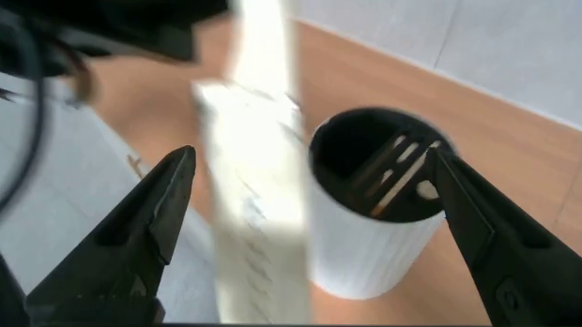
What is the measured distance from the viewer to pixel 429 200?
0.861 ft

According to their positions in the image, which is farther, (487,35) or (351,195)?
(487,35)

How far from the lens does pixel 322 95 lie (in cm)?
68.8

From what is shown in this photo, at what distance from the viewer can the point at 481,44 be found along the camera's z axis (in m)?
0.630

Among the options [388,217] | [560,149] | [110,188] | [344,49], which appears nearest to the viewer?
[388,217]

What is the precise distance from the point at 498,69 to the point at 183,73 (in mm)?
722

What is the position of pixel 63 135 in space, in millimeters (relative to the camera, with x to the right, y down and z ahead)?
(-684, -85, 909)

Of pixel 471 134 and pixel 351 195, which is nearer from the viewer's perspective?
pixel 351 195

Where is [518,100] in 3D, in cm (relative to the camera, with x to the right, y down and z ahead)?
(48.1, -13.3, 64.3)

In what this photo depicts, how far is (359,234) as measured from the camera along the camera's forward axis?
0.886 ft

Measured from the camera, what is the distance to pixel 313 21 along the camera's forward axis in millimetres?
896

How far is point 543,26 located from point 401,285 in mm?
526

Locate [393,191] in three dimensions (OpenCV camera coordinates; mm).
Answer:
(90, 25, 270)

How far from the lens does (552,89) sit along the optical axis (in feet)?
1.941

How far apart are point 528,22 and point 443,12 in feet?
0.508

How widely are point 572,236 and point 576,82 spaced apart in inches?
11.90

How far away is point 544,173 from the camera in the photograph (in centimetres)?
52.3

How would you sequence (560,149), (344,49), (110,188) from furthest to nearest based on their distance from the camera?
1. (110,188)
2. (344,49)
3. (560,149)

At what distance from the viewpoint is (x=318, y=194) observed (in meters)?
0.279

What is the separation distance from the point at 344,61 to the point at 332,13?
0.160 meters

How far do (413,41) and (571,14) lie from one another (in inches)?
11.12

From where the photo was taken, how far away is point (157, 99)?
2.327ft

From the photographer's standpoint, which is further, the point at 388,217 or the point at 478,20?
the point at 478,20
